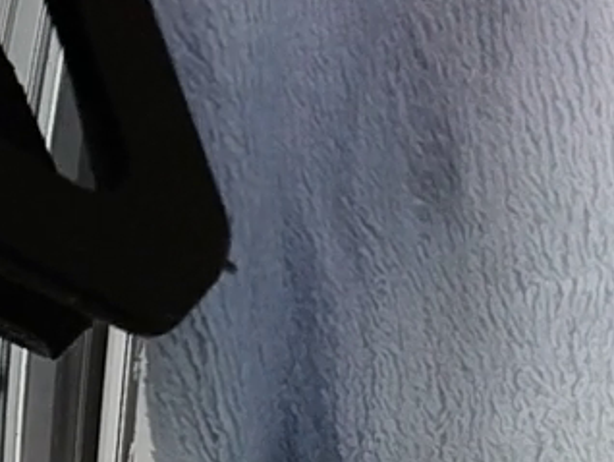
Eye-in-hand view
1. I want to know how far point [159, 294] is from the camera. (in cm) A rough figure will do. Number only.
7
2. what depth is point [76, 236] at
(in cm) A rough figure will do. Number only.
6
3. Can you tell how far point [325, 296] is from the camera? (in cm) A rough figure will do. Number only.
10
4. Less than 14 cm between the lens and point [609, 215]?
Yes
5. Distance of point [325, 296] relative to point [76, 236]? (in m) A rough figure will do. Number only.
0.05
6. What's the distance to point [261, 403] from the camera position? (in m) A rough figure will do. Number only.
0.09
